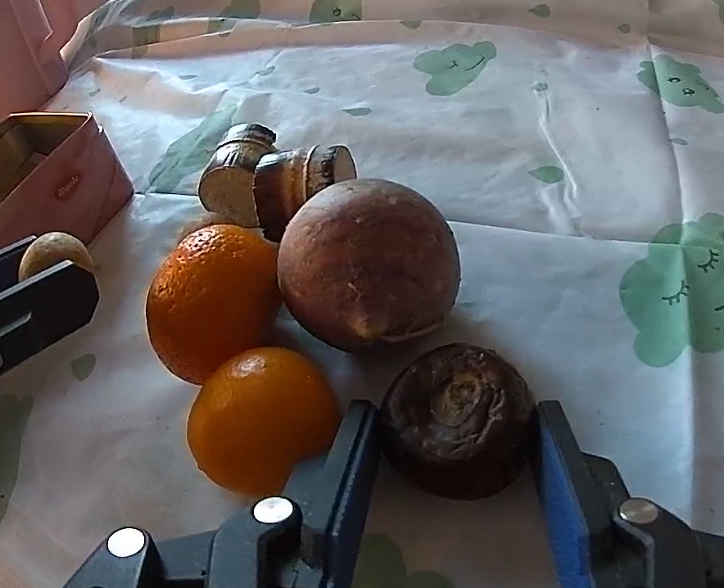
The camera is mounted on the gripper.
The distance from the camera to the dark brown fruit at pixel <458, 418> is 10.7 centimetres.
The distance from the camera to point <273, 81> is 28.5 centimetres.
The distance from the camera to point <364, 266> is 11.9 centimetres.
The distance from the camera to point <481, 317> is 14.7 centimetres.
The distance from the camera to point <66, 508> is 13.4 centimetres.
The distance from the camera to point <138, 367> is 16.5 centimetres.
